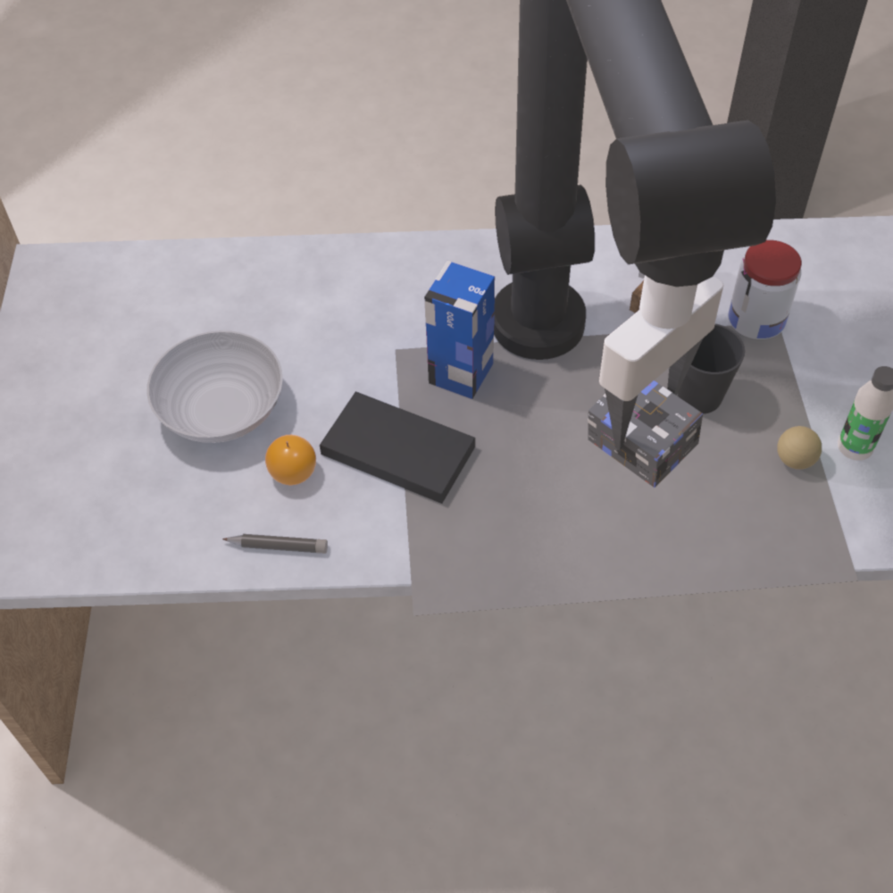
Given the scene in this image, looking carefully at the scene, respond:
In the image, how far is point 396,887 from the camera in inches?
76.12

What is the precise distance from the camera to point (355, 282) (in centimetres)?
183.8

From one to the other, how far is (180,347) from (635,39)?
85.7cm

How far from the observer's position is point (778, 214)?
2.707m

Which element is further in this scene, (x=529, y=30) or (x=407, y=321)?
(x=407, y=321)

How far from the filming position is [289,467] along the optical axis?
1.585 m

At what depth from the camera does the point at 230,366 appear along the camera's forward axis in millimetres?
1728

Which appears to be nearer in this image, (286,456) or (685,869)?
(286,456)

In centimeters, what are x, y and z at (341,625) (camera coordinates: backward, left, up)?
(-219.9, 18.7, -32.0)

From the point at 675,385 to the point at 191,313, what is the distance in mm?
830

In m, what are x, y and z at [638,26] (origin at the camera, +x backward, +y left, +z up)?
(-1.068, -0.166, 0.364)

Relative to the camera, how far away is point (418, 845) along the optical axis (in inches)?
77.59

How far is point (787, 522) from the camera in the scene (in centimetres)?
158.2

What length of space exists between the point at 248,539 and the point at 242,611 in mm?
690

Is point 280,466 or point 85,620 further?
point 85,620

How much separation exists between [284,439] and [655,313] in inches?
25.23

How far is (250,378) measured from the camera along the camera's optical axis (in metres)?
1.721
